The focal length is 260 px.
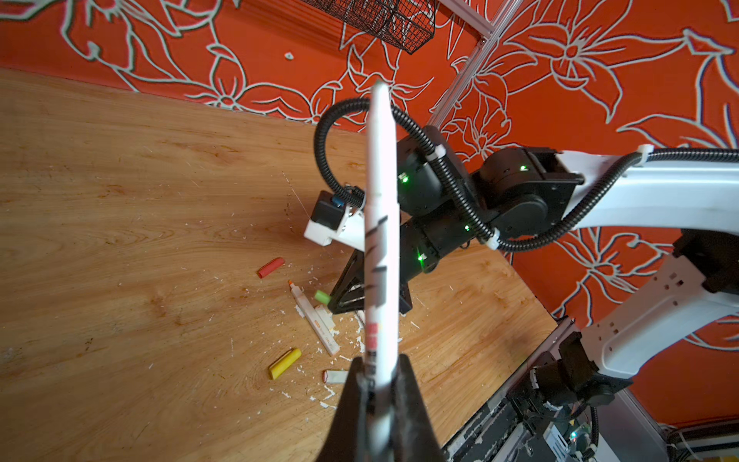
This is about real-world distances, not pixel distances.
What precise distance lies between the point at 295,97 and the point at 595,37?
30.01 inches

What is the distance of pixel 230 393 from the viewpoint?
0.934 feet

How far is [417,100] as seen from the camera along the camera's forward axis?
2.946 ft

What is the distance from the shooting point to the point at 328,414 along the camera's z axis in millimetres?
315

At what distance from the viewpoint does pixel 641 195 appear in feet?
0.74

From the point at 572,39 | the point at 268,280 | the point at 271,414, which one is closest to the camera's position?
the point at 271,414

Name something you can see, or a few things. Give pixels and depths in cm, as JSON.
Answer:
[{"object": "white pen", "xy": [382, 240], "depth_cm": 7.5}]

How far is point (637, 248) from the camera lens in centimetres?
61.2

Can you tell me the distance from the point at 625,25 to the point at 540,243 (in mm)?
711

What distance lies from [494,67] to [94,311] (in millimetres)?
1035

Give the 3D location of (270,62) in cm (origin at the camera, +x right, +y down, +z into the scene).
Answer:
(-24.1, -34.4, 59.6)

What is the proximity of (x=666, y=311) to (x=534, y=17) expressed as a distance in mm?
777

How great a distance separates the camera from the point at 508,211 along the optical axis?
0.23 meters

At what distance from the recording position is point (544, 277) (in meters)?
0.77

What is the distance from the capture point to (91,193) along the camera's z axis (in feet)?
1.13

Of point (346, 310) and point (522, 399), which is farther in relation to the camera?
point (522, 399)

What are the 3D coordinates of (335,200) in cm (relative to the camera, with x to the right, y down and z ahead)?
(-4.2, -2.2, 26.9)
